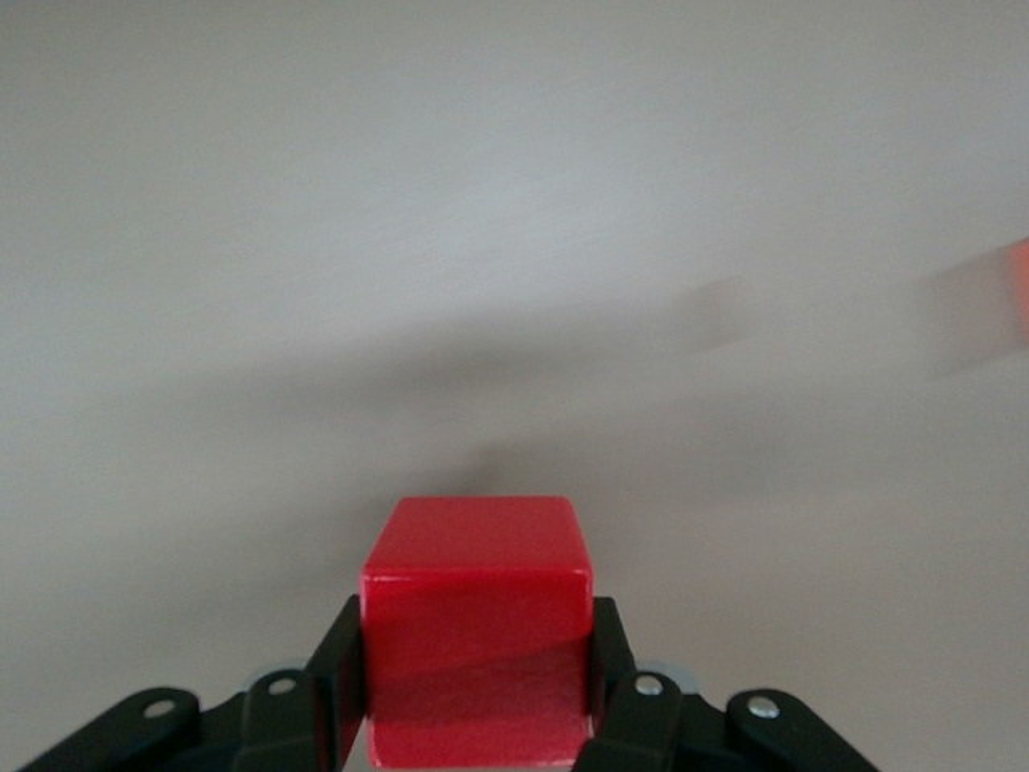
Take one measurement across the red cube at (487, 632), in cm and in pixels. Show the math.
Actual span: about 5.1 cm
Edge pixels: (362, 632), (590, 632)
Span in the image = 590 - 362 = 228 px
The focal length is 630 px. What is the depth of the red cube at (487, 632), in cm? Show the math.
Distance from the camera = focal length * actual span / span in the image = 630 * 5.1 / 228 = 14.1 cm
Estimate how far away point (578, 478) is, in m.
0.29
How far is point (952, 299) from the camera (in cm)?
29.2
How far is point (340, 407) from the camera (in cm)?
28.2
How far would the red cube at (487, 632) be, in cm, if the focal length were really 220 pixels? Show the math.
Distance from the camera = focal length * actual span / span in the image = 220 * 5.1 / 228 = 4.9 cm
